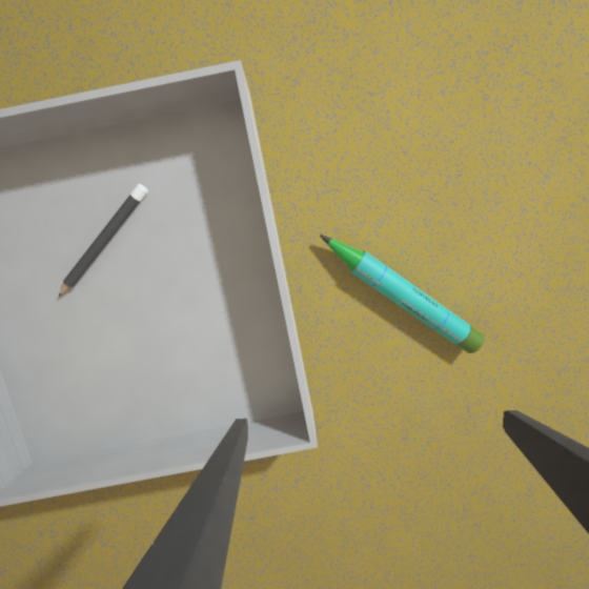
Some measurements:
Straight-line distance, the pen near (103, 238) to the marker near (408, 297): 8.7 in.
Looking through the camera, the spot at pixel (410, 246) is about 10.8 in away.
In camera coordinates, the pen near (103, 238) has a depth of 10.2 in.
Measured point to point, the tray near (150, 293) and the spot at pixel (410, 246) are 7.8 in apart.
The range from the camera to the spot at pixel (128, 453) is 11.0 in.
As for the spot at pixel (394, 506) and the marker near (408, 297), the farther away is the spot at pixel (394, 506).
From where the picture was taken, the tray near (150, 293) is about 10.8 in away.
